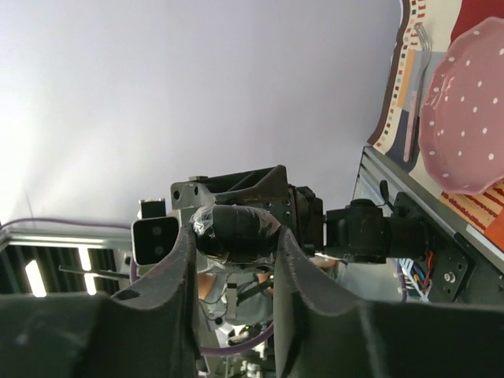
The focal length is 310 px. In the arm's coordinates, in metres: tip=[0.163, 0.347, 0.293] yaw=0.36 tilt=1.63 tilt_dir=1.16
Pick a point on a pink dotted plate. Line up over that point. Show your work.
Pink dotted plate: pixel (461, 139)
Going straight down, the gripper lands: right of the picture
Error right in the picture ~ 0.085 m, after correcting for the viewing angle (in raw pixels, the point is left of the landing spot)
Error up in the picture ~ 0.239 m
Picture right, in the arm's axes = (cos(yaw), sin(yaw)) = (cos(0.36), sin(0.36)) = (0.936, 0.352)
Picture up, in the arm's axes = (-sin(yaw), cos(yaw)) = (-0.352, 0.936)
Move = error right * picture right + error up * picture up = 0.085 * (0.936, 0.352) + 0.239 * (-0.352, 0.936) = (-0.005, 0.254) m
Goal = tip + move = (0.163, 0.347) + (-0.005, 0.254) = (0.158, 0.601) m
Distance to move = sqrt((-0.005)**2 + 0.254**2) = 0.254 m
Lined up already (within 0.02 m)? 0.254 >= 0.02, so no
